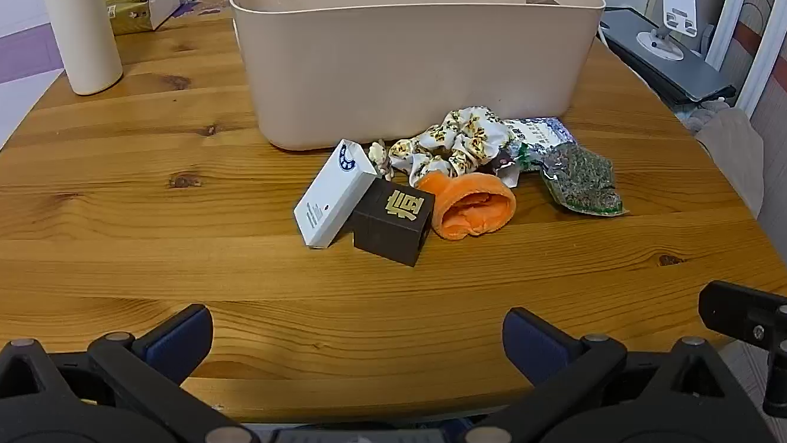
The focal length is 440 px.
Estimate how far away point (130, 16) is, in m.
0.505
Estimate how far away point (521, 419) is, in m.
0.064
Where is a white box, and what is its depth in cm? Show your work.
Location: (346, 174)
Edge pixels: (303, 238), (363, 151)
Size in pixels = √((363 − 303)² + (238 − 151)²) = 106 px
Physical size ≈ 6.2 cm
Distance = focal length × physical size ÷ size in pixels = 440 × 6.2 ÷ 106 = 25.7 cm
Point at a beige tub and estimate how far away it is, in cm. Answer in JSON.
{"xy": [363, 42], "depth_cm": 25.8}
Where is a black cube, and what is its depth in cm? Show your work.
Location: (393, 216)
Edge pixels: (355, 208), (427, 232)
Size in pixels = √((427 − 355)² + (232 − 208)²) = 76 px
Physical size ≈ 4.2 cm
Distance = focal length × physical size ÷ size in pixels = 440 × 4.2 ÷ 76 = 24.3 cm
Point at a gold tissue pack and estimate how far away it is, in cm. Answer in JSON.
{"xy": [139, 2], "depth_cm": 49.8}
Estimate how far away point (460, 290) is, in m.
0.244
